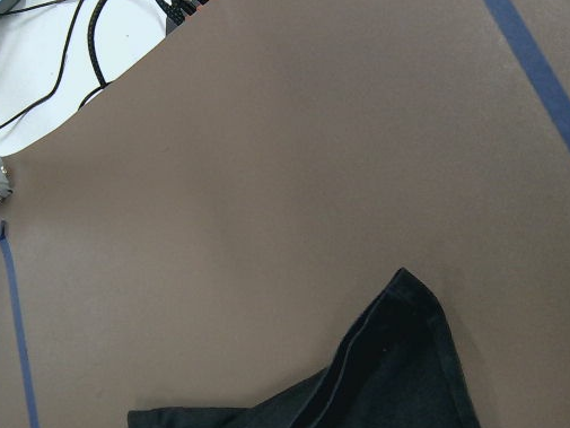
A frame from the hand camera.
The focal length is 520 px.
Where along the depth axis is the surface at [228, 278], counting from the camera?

approx. 31.3 cm

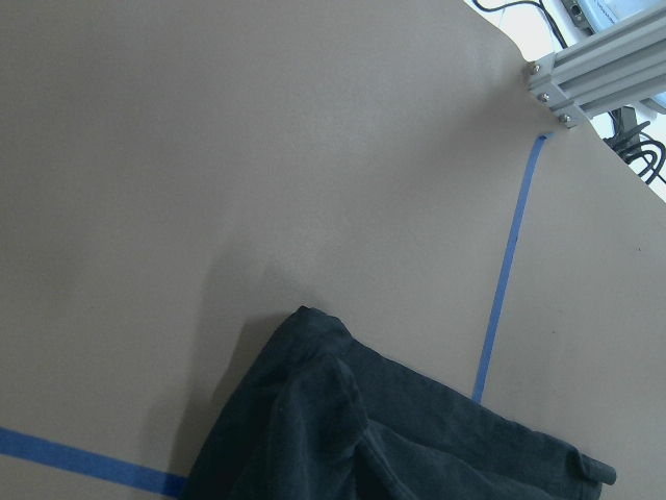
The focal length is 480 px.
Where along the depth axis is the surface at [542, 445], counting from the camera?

approx. 37.7 cm

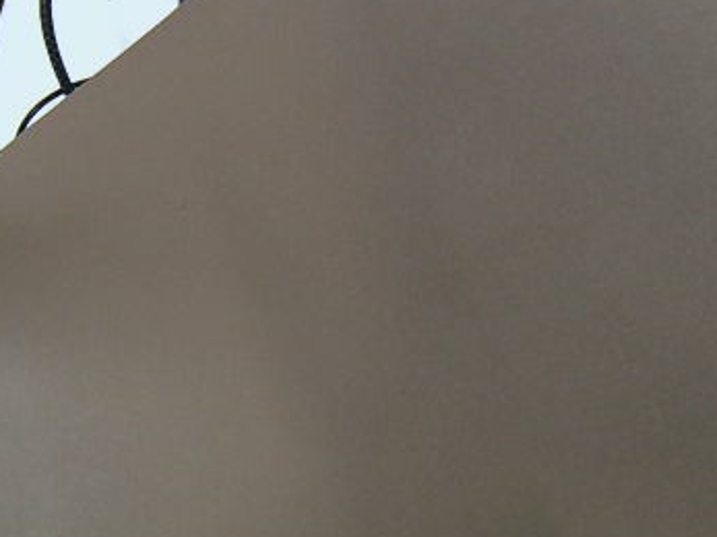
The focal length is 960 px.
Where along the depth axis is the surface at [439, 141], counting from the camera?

approx. 30.8 cm

